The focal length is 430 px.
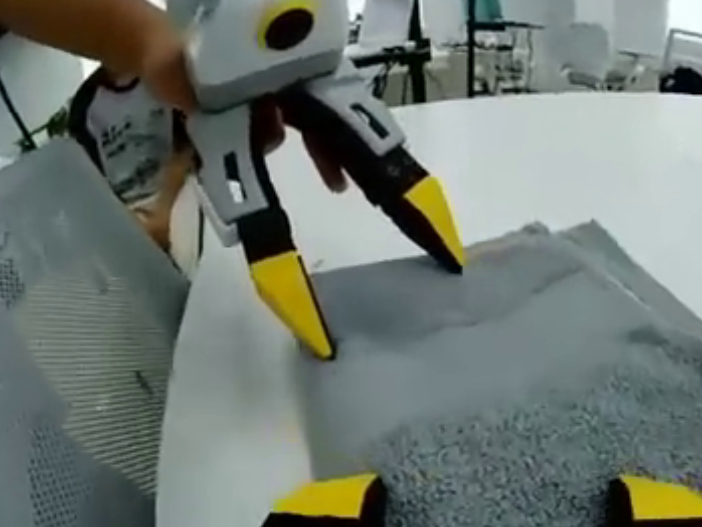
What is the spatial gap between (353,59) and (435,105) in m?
0.198

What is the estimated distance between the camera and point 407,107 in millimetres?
789

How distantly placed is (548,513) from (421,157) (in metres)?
0.456

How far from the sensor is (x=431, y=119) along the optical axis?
0.675 m

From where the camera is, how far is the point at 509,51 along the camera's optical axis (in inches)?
84.11

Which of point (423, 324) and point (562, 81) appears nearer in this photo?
point (423, 324)

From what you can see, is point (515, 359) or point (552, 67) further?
point (552, 67)

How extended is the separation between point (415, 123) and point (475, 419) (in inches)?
23.65

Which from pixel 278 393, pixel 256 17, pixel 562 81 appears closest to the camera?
pixel 256 17

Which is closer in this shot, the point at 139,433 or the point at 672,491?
the point at 672,491

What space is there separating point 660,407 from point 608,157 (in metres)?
0.419

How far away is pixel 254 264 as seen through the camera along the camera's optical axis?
0.190 metres

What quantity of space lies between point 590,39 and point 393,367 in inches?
147.33

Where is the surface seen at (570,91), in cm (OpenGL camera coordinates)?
(155.5, 135.4, -272.8)

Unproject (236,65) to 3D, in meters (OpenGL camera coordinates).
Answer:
(-0.055, 0.084, -0.168)

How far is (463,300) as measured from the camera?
19.6 cm

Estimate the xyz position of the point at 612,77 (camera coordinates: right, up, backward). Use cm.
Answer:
(209.5, 168.3, -290.2)

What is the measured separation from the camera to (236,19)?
0.150 metres

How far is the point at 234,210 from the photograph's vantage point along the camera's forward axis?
19.1 cm

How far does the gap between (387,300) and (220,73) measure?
0.454 feet

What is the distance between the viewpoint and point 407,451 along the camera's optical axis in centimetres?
13.4

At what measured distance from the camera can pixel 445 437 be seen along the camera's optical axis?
0.441 feet

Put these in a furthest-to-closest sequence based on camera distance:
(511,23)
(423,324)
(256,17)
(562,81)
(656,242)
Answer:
(562,81) > (511,23) > (656,242) > (423,324) > (256,17)
